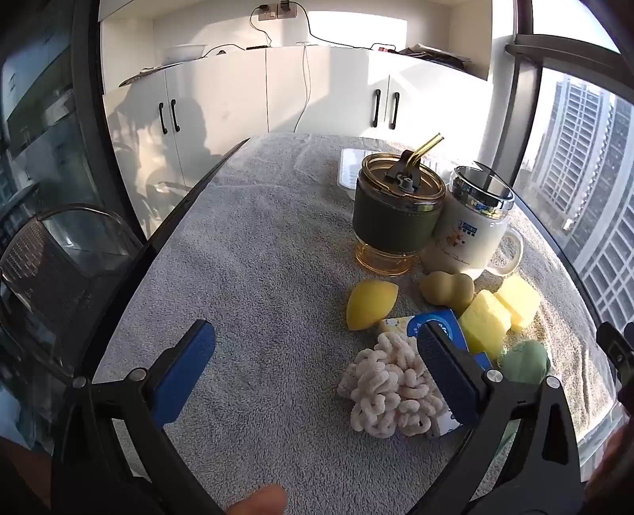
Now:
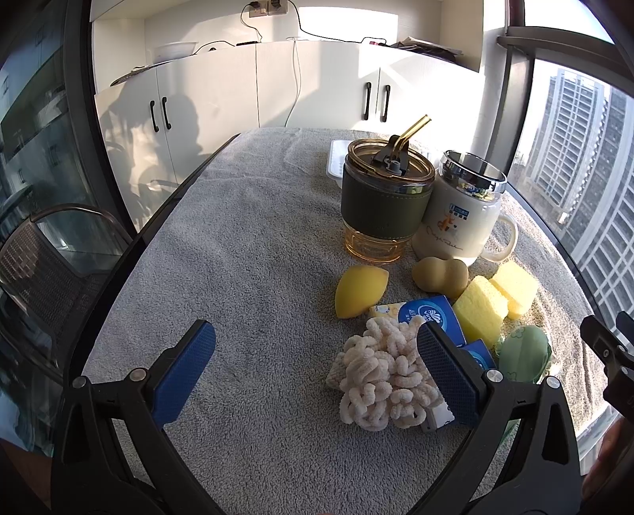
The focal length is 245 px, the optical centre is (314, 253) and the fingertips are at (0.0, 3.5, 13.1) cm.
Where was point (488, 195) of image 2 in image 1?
[496, 212]
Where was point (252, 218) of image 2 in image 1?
[264, 227]
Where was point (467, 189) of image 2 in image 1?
[476, 206]
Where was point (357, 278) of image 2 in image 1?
[368, 292]
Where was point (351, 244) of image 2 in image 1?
[361, 255]
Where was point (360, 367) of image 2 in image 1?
[372, 379]
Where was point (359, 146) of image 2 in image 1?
[372, 161]
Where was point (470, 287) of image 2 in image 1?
[475, 300]
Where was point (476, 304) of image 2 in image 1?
[480, 317]
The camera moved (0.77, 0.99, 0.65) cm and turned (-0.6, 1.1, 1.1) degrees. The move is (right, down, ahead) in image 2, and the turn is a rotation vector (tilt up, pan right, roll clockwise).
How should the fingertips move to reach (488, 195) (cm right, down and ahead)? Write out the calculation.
In image 1: (496, 212)
Lens distortion: too large to triangulate
Estimated depth ≈ 18.3 cm
Right of the camera ≈ 16.4 cm
Down from the camera ≈ -5.4 cm
Offset = (right, down, depth) - fingertips = (16.4, -5.4, 18.3) - (0.0, 3.5, 13.1) = (16.4, -8.9, 5.2) cm
Would the fingertips close on that exact spot? no
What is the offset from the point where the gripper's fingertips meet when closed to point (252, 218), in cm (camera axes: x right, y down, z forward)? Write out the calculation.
In image 1: (264, 227)
Lens distortion: small
Corrected for the turn = (264, 227) rotated by (0.6, -1.1, -1.1) degrees = (259, 225)
Shift in x = 259 - 252 = 7 px, too small to triangulate
Estimated depth ≈ 31.3 cm
Right of the camera ≈ -8.2 cm
Down from the camera ≈ -4.6 cm
Offset = (right, down, depth) - fingertips = (-8.2, -4.6, 31.3) - (0.0, 3.5, 13.1) = (-8.2, -8.1, 18.2) cm
Would the fingertips close on that exact spot? no
